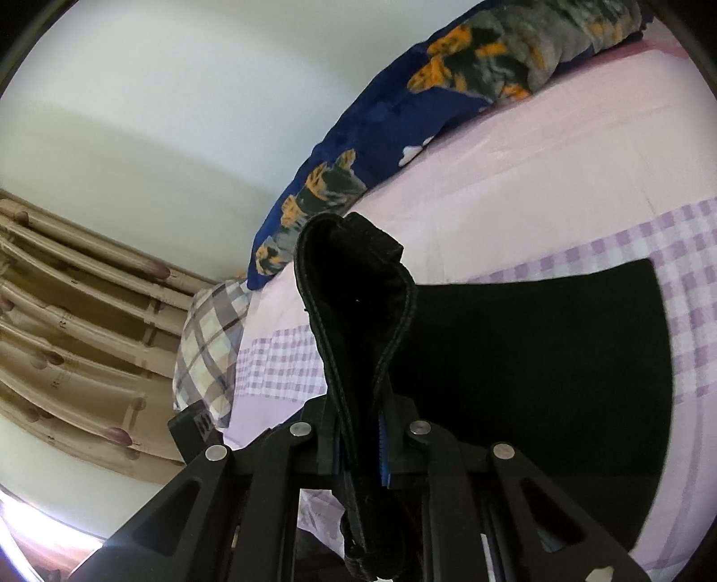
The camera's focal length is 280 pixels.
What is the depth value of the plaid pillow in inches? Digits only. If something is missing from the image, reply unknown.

30.9

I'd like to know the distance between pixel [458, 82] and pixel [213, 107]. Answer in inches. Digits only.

18.8

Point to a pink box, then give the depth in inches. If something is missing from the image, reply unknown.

unknown

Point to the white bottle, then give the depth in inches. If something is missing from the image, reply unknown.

unknown

